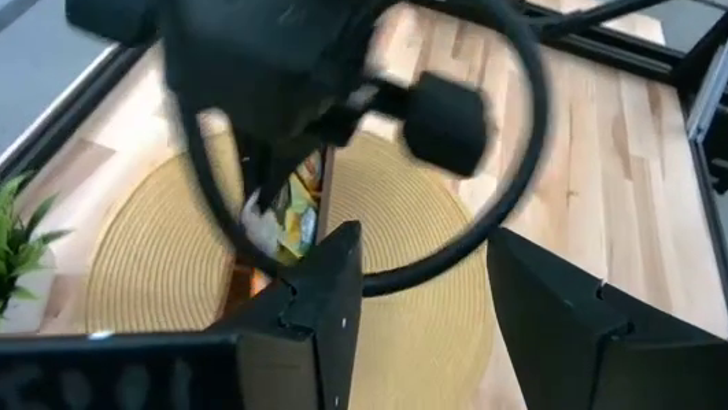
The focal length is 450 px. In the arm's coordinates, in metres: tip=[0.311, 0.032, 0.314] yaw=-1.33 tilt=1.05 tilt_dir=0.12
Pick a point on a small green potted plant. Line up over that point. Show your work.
Small green potted plant: at (0, 259)
Going straight down, the gripper lands: below the picture
Error right in the picture: about -0.225 m
Error up in the picture: about 0.078 m
Picture right, in the arm's axes = (cos(yaw), sin(yaw)) = (cos(-1.33), sin(-1.33)) = (0.238, -0.971)
Picture up, in the arm's axes = (-sin(yaw), cos(yaw)) = (0.971, 0.238)
Move = error right * picture right + error up * picture up = -0.225 * (0.238, -0.971) + 0.078 * (0.971, 0.238) = (0.022, 0.237) m
New position = tip + move = (0.311, 0.032) + (0.022, 0.237) = (0.333, 0.269) m
Distance to move = sqrt(0.022^2 + 0.237^2) = 0.238 m
Already lined up (within 0.02 m)? 0.238 >= 0.02, so no
